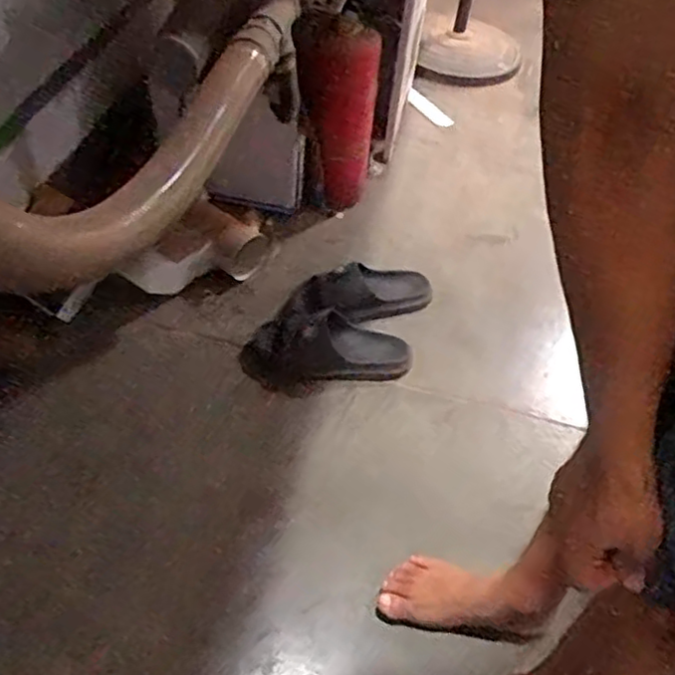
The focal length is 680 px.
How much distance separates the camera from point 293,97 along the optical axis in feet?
3.613

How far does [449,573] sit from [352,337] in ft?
1.513

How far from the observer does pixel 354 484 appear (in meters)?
1.083

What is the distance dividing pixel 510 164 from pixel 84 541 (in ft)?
4.582

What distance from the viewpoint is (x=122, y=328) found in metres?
1.181

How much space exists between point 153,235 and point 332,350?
1.544ft

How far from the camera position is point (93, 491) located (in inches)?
38.06

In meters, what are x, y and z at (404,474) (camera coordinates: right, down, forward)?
(0.110, 0.224, 1.106)

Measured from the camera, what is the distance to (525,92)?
187.4cm

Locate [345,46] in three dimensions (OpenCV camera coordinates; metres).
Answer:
(0.016, -0.534, 1.241)

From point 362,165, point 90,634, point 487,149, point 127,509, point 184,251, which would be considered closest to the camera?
point 90,634

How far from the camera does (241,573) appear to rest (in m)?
0.951

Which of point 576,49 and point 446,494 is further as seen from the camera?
point 446,494

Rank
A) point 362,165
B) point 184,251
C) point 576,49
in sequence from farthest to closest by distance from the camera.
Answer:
point 362,165, point 184,251, point 576,49

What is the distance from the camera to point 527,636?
0.892m

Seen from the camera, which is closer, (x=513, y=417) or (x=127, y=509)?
(x=127, y=509)

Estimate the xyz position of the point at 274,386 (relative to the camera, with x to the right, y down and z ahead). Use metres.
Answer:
(-0.108, 0.084, 1.159)

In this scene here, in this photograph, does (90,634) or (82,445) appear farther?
(82,445)

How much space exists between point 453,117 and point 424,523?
1113 mm

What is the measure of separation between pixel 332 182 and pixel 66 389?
67.1 cm

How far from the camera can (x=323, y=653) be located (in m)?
0.899

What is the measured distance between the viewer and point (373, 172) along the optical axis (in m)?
1.526

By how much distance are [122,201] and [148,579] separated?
0.492m
